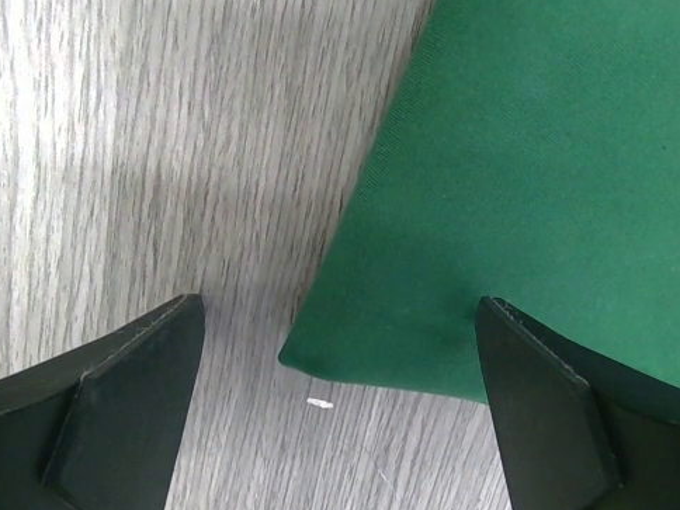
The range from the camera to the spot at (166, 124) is 0.135 metres.
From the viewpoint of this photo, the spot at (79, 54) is 0.126 metres away.
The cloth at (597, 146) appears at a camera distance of 0.154 metres.
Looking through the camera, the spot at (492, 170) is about 0.151 metres away.
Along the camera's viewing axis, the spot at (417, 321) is 0.166 metres out.
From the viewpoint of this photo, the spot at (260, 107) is 0.138 metres away.
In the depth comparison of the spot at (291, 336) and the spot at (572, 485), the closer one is the spot at (572, 485).
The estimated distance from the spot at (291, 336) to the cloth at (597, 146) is 0.103 metres.
